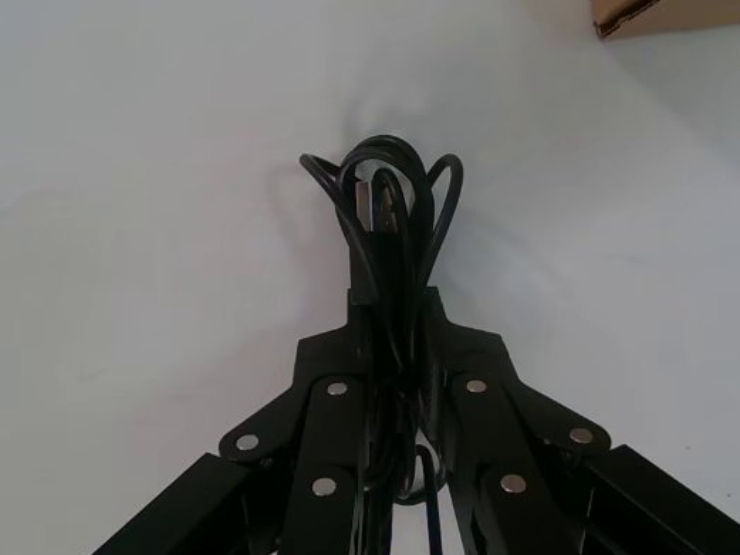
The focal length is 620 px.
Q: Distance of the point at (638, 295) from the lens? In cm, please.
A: 19.0 cm
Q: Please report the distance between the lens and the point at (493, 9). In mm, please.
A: 178 mm
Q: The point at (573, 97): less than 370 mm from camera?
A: Yes
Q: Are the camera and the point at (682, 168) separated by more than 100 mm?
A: Yes
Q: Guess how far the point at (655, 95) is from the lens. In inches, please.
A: 7.5 in
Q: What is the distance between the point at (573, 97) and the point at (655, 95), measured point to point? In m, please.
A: 0.027 m
